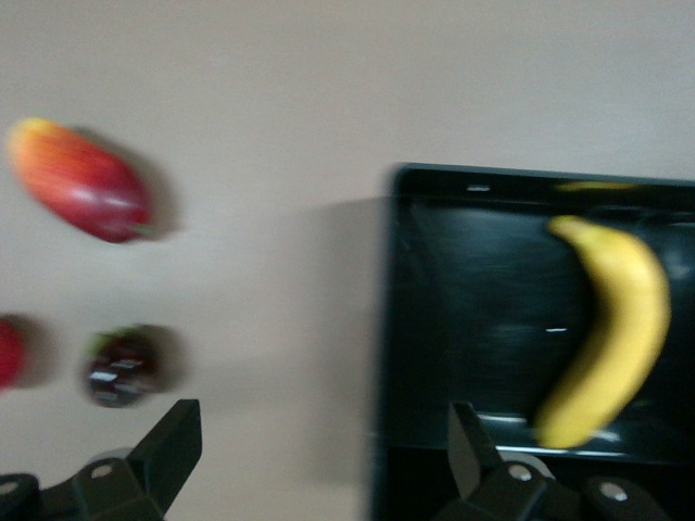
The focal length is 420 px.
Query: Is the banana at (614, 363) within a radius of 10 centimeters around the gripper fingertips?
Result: No.
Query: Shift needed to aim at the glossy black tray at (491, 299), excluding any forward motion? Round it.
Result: 13 centimeters to the right, then 2 centimeters up.
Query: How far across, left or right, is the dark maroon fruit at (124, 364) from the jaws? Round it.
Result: 17 centimeters to the left.
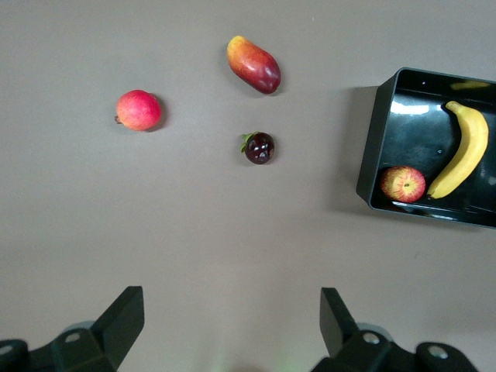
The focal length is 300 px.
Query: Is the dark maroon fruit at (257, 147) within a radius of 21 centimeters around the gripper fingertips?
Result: No.
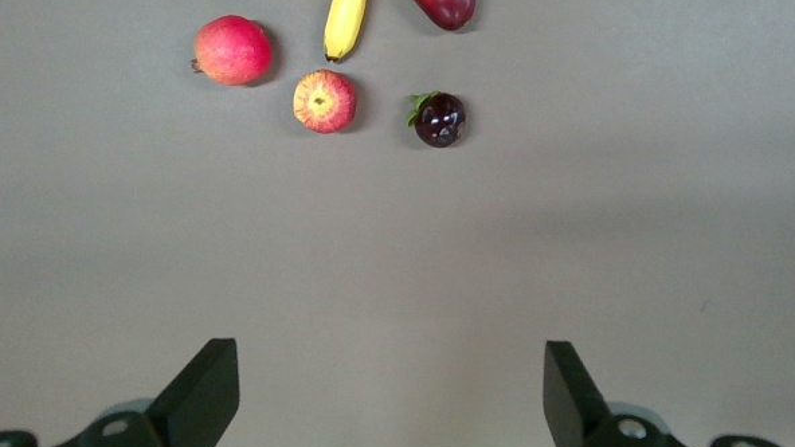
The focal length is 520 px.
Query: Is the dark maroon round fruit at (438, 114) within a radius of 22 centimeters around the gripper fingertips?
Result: No.
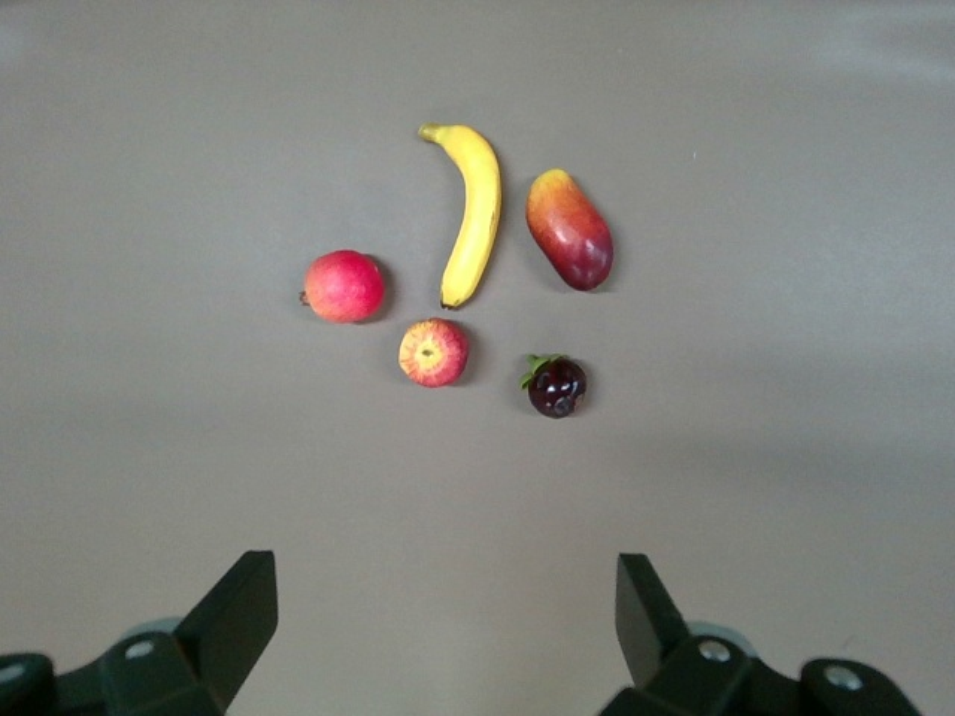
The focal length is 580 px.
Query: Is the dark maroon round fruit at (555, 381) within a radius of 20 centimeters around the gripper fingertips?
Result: No.
